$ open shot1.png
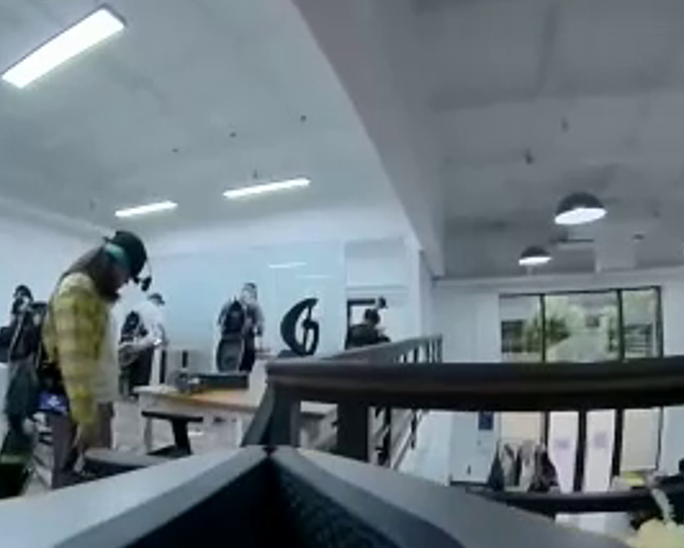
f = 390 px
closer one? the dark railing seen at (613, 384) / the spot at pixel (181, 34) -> dark railing seen at (613, 384)
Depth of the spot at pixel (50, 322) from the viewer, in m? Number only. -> 1.21
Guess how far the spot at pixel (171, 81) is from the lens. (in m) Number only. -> 3.76
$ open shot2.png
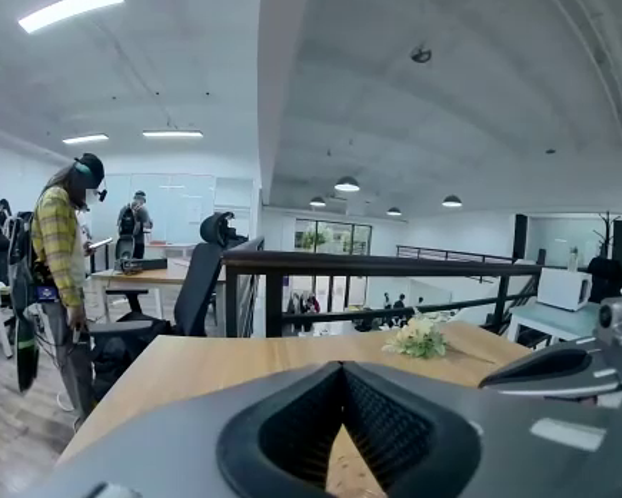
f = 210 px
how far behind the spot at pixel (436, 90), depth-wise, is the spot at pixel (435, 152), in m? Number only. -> 1.99
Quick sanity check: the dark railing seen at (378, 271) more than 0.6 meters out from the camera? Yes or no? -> yes
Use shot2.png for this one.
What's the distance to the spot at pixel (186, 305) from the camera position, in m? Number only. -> 1.06
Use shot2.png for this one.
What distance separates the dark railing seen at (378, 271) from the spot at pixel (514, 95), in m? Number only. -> 4.11
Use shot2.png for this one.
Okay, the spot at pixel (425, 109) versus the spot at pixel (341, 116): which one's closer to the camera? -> spot at pixel (425, 109)
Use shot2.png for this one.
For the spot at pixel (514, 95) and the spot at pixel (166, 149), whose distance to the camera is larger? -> spot at pixel (166, 149)
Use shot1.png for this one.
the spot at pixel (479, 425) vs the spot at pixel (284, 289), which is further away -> spot at pixel (479, 425)
